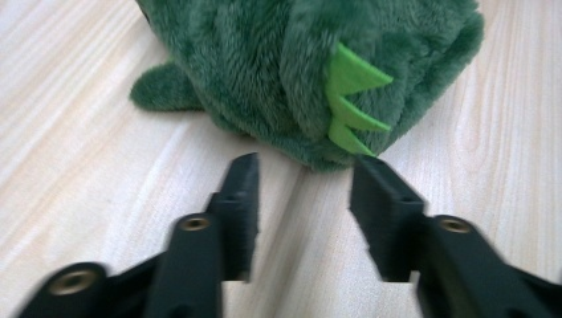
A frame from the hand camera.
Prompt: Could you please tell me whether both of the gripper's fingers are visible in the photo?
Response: Yes, both are visible.

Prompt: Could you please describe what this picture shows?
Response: A robot gripper's two black fingers reach toward a fuzzy dark green plush toy with bright green zigzag spikes, lying on a light wood-grain surface.

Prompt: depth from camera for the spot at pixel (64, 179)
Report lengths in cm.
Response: 14.1 centimeters

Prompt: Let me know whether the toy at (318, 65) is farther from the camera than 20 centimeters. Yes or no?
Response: no

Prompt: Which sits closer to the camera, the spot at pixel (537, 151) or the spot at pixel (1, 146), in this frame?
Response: the spot at pixel (1, 146)

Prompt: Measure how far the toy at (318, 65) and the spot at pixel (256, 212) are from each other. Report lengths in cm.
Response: 5.5 centimeters

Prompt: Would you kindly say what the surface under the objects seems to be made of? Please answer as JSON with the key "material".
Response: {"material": "wood or wood-look laminate"}

